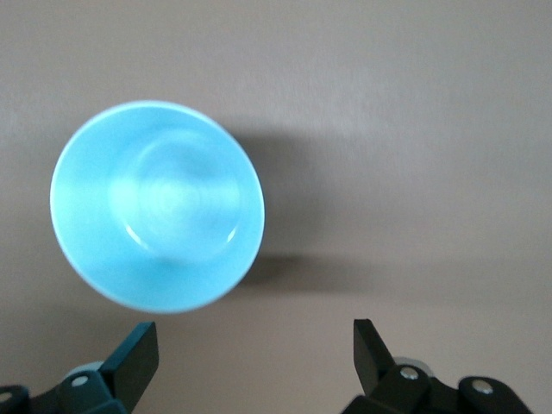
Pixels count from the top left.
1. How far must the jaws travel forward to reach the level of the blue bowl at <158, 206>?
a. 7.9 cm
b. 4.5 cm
a
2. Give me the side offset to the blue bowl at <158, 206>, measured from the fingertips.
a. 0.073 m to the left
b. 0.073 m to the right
a
